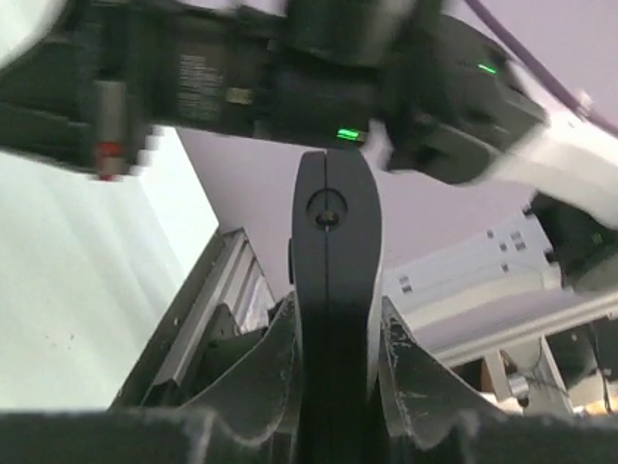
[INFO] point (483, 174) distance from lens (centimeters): 30.1
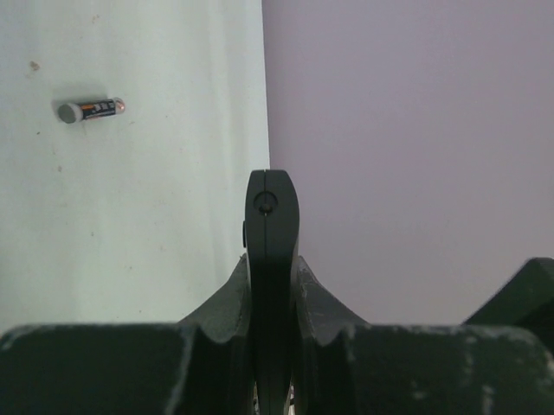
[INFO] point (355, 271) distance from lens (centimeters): 75.0
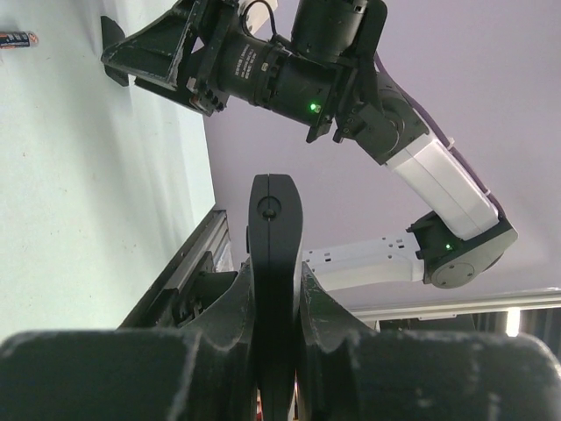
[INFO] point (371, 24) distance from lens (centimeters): 27.9
